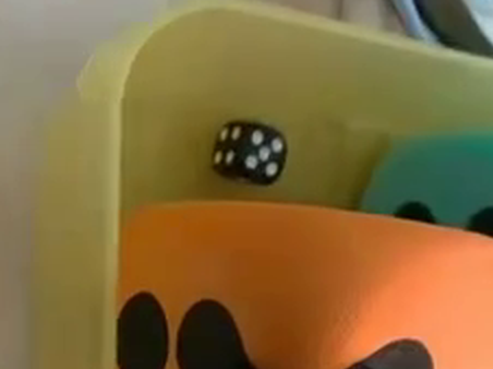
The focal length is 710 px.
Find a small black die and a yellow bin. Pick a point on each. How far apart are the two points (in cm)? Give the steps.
Small black die: at (249, 147), depth ≈ 17.3 cm
Yellow bin: at (356, 88), depth ≈ 16.9 cm
Gap across the image ≈ 2.9 cm
Depth gap = 17.3 - 16.9 = 0.4 cm
Distance = √(gap across the image² + depth gap²) = √(2.9² + 0.4²) = 2.9 cm
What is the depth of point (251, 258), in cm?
10.8
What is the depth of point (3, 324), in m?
0.165
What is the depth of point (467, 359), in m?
0.118
